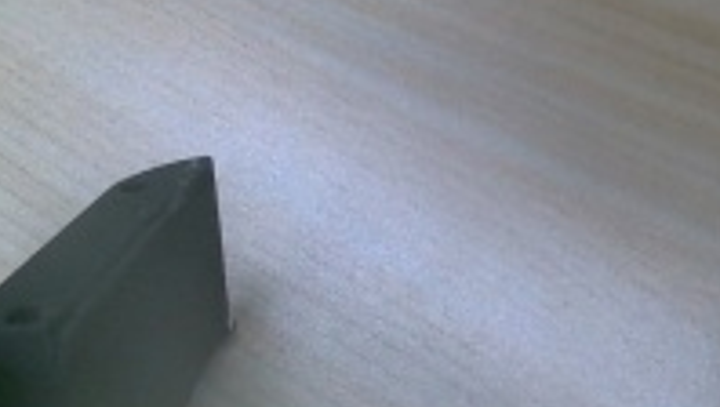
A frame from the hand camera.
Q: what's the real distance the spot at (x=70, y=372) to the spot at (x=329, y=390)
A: approximately 5 centimetres
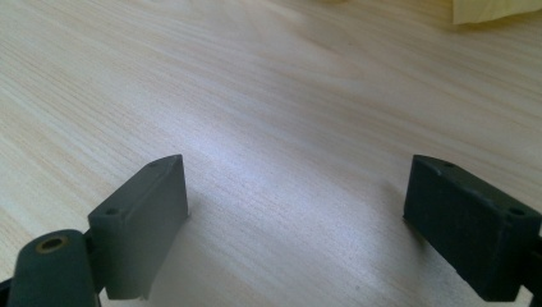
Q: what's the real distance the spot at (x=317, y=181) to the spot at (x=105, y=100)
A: approximately 10 centimetres
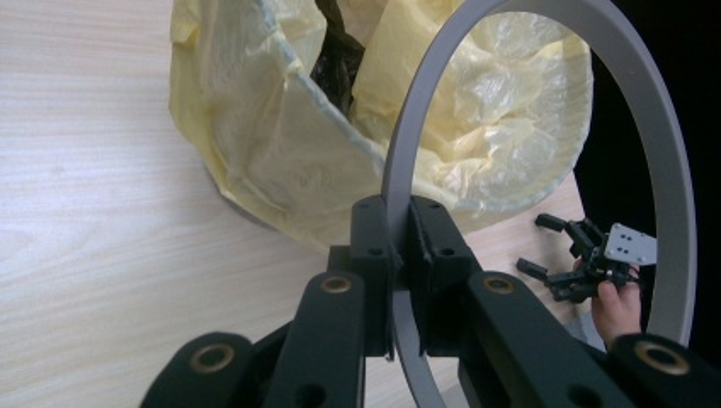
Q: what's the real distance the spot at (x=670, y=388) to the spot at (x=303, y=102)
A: approximately 12 centimetres
